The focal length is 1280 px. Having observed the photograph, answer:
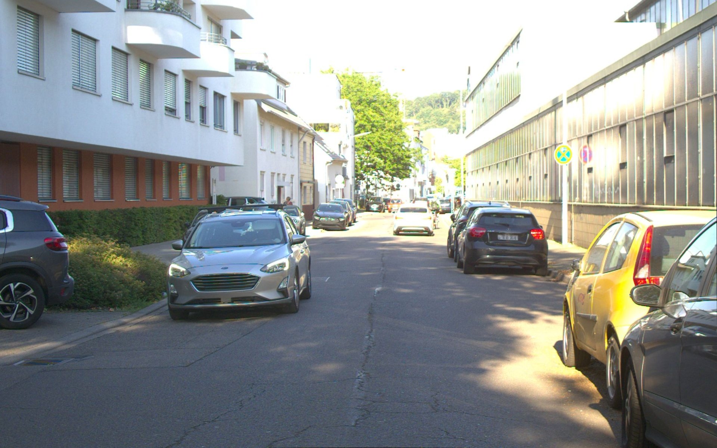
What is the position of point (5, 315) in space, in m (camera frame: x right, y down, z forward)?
(-4.41, 1.20, 16.09)

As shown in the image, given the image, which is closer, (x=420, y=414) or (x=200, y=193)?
(x=420, y=414)

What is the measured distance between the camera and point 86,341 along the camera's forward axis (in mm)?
15450

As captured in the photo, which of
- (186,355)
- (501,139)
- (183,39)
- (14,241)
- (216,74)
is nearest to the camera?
(186,355)

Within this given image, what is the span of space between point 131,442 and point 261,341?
6253 millimetres

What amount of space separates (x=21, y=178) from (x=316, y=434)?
2624 centimetres

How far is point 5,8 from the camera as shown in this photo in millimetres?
27797

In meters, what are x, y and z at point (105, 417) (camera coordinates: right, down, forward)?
(-1.89, 1.48, 9.64)

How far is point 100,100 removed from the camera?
35.1 metres

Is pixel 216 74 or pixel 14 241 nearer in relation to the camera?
pixel 14 241

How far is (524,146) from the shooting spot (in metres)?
57.3

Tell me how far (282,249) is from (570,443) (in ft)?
33.9

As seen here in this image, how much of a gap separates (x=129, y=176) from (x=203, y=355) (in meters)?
31.0

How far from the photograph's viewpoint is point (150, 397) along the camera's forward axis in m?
10.5

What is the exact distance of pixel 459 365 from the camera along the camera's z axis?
40.4 feet

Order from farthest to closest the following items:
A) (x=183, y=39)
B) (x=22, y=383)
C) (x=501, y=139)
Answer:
(x=501, y=139)
(x=183, y=39)
(x=22, y=383)

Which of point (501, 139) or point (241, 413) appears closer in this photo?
point (241, 413)

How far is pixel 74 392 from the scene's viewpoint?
36.3ft

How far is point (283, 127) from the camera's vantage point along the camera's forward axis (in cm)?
7233

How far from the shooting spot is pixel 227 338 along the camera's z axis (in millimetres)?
15467

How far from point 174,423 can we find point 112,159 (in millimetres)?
33808

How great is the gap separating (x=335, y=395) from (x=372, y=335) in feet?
15.0

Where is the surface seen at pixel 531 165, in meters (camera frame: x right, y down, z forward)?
(7.41, -2.25, 54.06)
